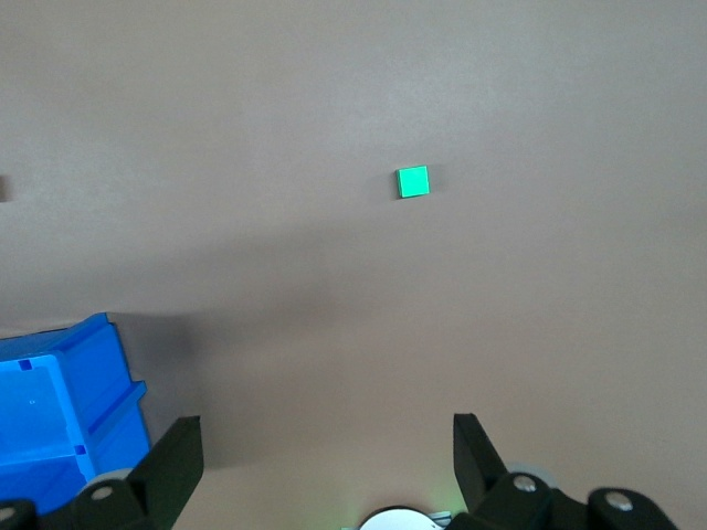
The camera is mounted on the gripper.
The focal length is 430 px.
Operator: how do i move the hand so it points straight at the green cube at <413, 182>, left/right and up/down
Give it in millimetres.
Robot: right by 88 and up by 122
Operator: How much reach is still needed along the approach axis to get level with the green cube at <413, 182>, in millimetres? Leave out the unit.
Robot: 402
